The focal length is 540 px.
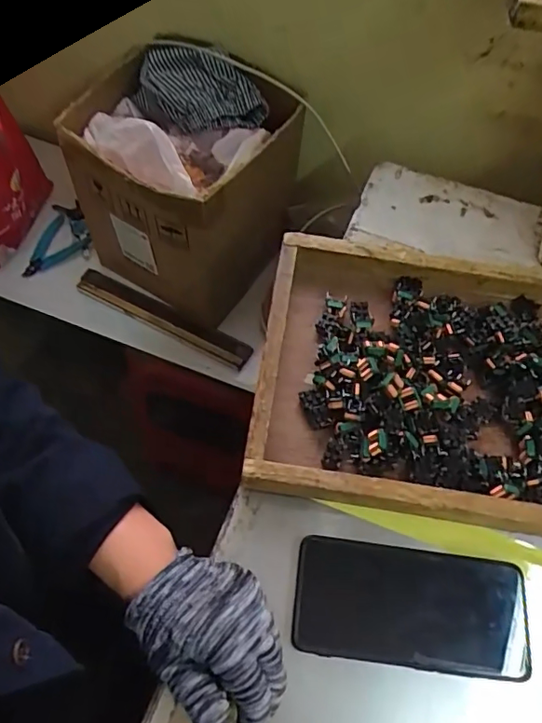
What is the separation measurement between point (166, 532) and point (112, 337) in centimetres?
44.3

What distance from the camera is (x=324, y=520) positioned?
43.1 centimetres

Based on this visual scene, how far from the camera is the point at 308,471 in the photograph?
0.392 m

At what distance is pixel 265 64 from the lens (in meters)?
0.624

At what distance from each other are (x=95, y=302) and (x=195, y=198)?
295mm

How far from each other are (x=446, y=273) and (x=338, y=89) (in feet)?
1.360

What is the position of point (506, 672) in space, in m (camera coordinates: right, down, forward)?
(0.157, 0.208, 0.359)

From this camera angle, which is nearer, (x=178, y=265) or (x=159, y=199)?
(x=159, y=199)

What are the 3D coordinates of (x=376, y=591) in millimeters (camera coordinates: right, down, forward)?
(76, 165, 385)

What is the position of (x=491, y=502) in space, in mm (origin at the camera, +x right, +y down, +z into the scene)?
(161, 103, 392)

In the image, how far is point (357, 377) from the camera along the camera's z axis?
17.68 inches

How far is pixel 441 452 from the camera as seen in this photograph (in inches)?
16.61

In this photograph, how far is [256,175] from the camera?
0.672 metres

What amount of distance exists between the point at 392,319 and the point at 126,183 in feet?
1.082

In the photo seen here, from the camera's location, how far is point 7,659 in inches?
10.52

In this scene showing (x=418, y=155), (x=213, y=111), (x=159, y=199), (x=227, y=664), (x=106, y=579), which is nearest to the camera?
(x=227, y=664)

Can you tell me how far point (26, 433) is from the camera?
0.373 metres

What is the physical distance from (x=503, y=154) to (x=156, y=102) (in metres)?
0.469

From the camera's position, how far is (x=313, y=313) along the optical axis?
504 millimetres

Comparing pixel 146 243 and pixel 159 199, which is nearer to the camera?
pixel 159 199

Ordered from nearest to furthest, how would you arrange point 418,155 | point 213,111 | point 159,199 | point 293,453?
point 293,453, point 159,199, point 213,111, point 418,155

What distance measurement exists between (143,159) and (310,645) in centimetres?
50.5

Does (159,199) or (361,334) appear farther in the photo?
(159,199)
